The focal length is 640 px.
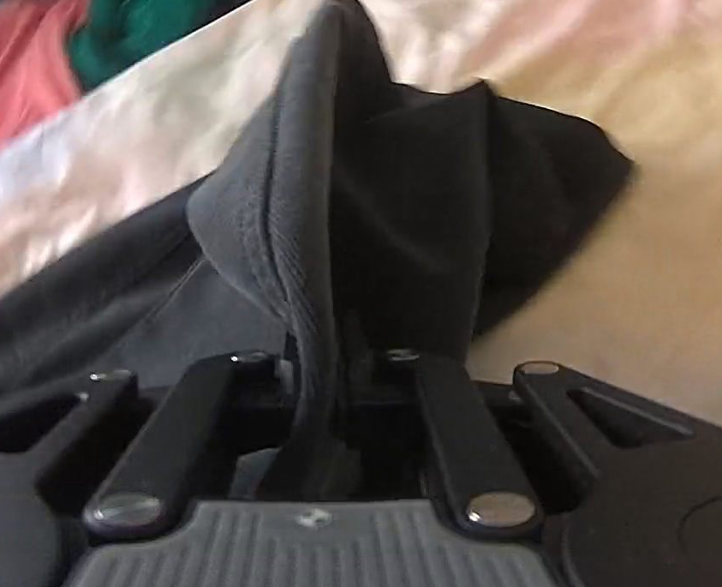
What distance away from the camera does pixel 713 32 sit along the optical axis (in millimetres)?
359

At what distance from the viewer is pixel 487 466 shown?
69 mm

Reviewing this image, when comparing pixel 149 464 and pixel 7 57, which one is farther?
pixel 7 57

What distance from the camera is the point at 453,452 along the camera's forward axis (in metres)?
0.072

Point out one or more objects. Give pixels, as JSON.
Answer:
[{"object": "trousers", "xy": [391, 157]}]

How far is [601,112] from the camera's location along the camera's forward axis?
33.7cm

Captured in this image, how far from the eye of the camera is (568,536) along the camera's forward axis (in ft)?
0.188

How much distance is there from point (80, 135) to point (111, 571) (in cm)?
46.1

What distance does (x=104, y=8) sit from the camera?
36.74 inches

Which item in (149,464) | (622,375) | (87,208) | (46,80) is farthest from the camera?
(46,80)

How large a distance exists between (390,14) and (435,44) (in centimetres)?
6.8

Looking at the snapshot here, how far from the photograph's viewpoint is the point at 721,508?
0.190 feet

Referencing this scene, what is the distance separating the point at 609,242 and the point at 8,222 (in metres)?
0.369

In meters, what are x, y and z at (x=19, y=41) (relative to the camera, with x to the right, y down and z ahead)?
(-0.633, -0.446, 0.989)

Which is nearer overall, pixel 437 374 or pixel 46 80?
pixel 437 374

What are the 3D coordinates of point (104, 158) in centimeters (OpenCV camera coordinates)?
(-18.1, -9.1, 41.7)

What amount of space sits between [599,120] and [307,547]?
33.1 cm

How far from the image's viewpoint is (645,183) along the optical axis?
0.287 metres
